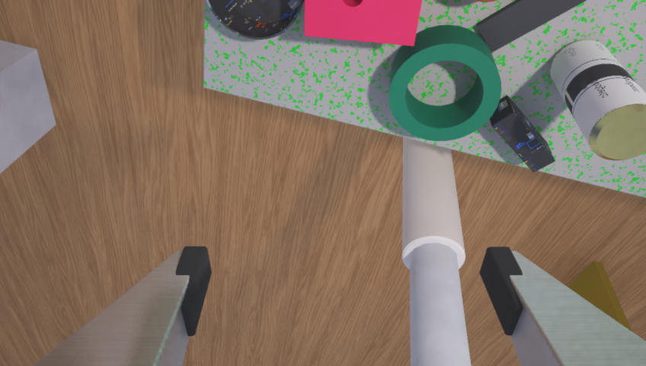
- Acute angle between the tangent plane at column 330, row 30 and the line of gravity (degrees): 90 degrees
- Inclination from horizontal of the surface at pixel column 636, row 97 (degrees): 90 degrees
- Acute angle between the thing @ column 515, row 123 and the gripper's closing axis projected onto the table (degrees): 43 degrees
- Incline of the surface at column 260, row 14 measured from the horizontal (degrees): 0 degrees
